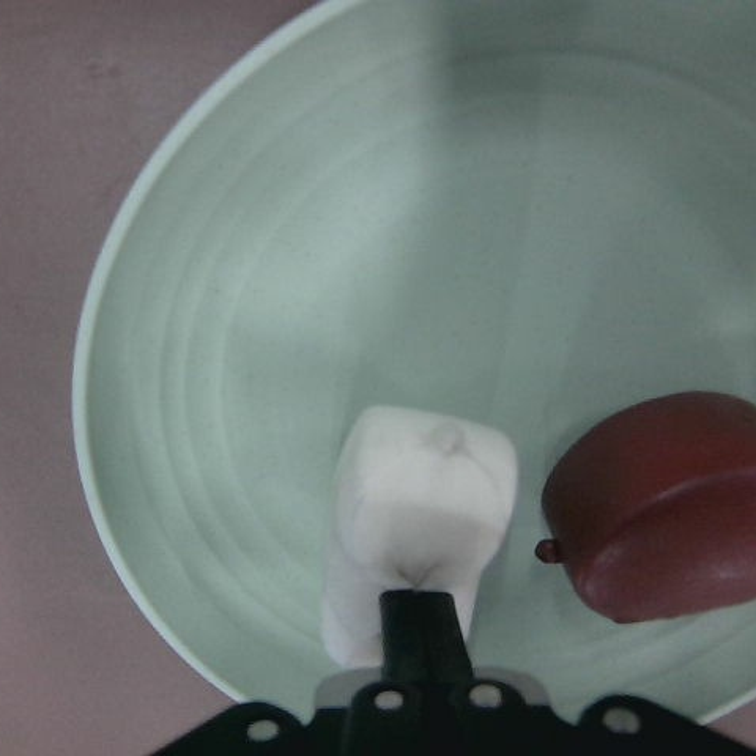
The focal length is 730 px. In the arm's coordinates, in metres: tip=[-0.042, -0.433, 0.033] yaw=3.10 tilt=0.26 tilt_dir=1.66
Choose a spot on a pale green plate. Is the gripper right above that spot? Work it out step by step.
Pale green plate: pixel (517, 216)
Spot straight below the gripper: (399, 539)
Error right in the picture ≈ 0.026 m
Error up in the picture ≈ 0.086 m
Picture right, in the arm's axes = (cos(yaw), sin(yaw)) = (cos(3.10), sin(3.10)) = (-0.999, 0.042)
Picture up, in the arm's axes = (-sin(yaw), cos(yaw)) = (-0.042, -0.999)
Move = error right · picture right + error up · picture up = 0.026 · (-0.999, 0.042) + 0.086 · (-0.042, -0.999) = (-0.030, -0.085) m
New position = tip + move = (-0.042, -0.433) + (-0.030, -0.085) = (-0.072, -0.518) m
Distance to move = √((-0.030)² + (-0.085)²) = 0.090 m
Lined up (within 0.02 m)? 0.090 ≥ 0.02, so no
